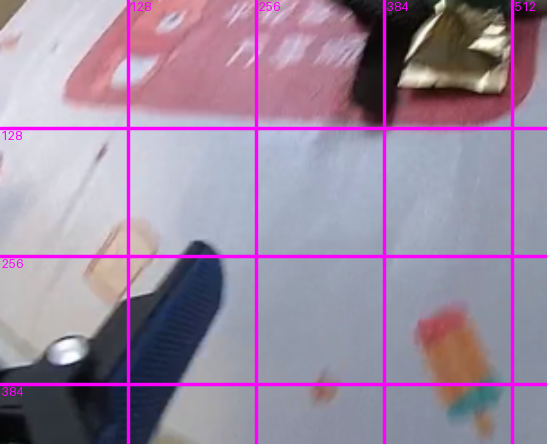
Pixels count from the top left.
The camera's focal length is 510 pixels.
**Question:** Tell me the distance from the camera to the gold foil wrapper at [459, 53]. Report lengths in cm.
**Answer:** about 24.7 cm

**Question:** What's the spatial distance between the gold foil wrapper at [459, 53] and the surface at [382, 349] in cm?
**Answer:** about 16.0 cm

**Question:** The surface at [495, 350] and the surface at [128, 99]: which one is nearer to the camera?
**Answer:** the surface at [495, 350]

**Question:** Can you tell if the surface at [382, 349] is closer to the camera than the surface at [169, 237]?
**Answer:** yes

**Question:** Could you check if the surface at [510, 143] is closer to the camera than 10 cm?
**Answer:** no

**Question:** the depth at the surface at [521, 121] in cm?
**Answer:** about 22.1 cm

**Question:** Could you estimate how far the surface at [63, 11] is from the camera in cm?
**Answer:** about 53.3 cm

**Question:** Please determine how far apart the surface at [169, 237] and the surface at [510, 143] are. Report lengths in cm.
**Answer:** about 18.3 cm

